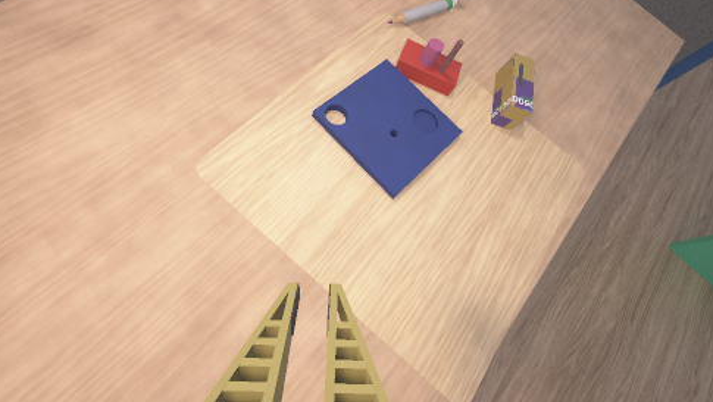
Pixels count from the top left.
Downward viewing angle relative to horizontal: 67°
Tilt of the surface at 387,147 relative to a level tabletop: 0°
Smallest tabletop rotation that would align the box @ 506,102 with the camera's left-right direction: 76°
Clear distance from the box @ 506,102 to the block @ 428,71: 2.7 inches
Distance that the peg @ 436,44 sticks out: 1.3 inches
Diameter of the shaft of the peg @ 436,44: 0.9 inches
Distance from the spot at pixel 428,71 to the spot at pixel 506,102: 4.7 inches
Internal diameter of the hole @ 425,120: 1.5 inches
